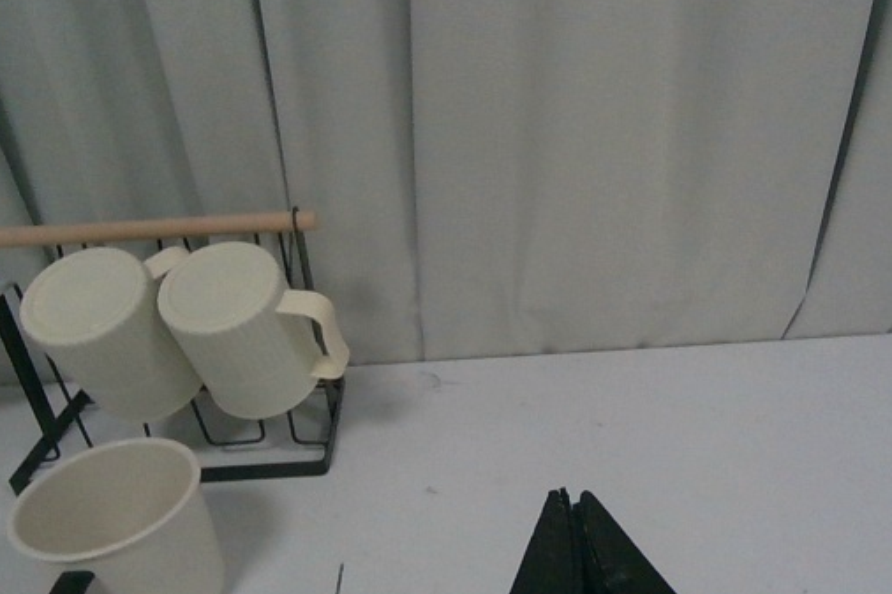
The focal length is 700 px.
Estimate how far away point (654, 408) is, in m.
0.576
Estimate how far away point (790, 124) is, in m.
0.515
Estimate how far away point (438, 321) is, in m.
0.611
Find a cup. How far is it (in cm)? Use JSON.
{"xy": [83, 533], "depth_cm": 39.9}
